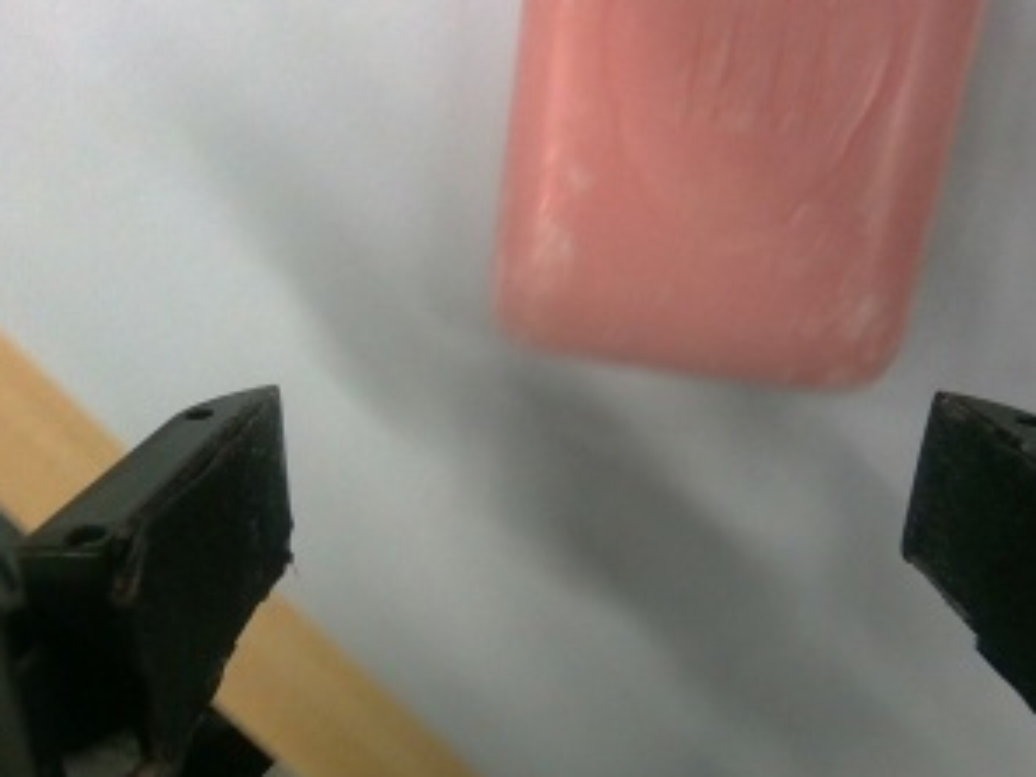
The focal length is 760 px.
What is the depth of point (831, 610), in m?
0.14
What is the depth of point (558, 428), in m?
0.13
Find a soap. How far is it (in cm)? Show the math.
Position in the image: (740, 169)
Endpoints: (507, 143), (936, 186)
Size in pixels = sqrt((936 - 507)^2 + (186 - 143)^2) = 431 px
True size ≈ 5.3 cm
Distance from the camera = focal length * true size / size in pixels = 760 * 5.3 / 431 = 9.3 cm
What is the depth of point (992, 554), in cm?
8.0
